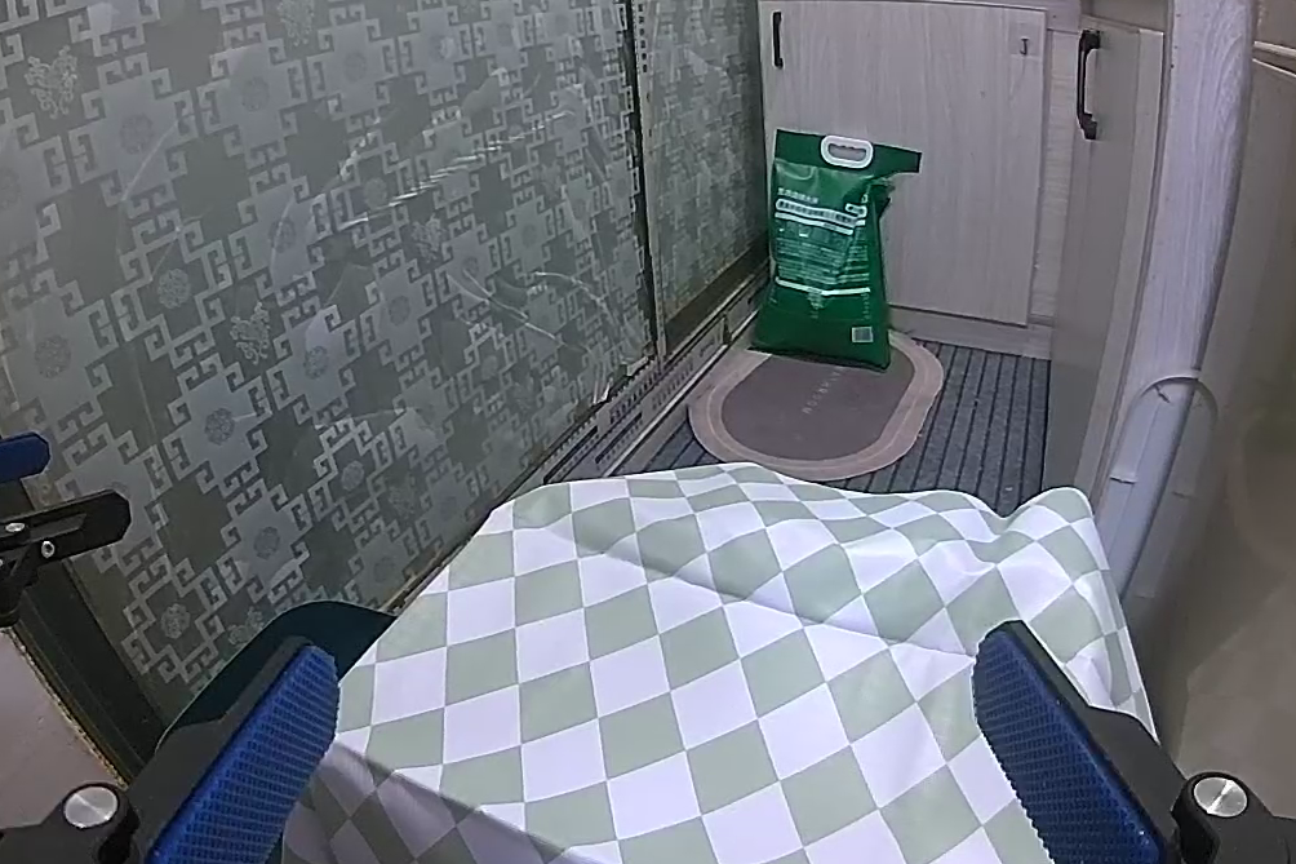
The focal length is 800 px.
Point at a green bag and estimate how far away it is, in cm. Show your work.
Position in the image: (830, 185)
Opposite edges: (817, 355), (849, 138)
Apparent size = √((849 − 817)² + (355 − 138)²) = 219 px
Real size ≈ 41.3 cm
Depth = focal length × real size ÷ apparent size = 800 × 41.3 ÷ 219 = 150.9 cm
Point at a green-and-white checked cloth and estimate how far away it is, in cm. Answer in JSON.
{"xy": [657, 832], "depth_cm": 23.1}
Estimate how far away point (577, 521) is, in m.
0.380
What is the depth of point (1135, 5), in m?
0.493
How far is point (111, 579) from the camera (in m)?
0.480
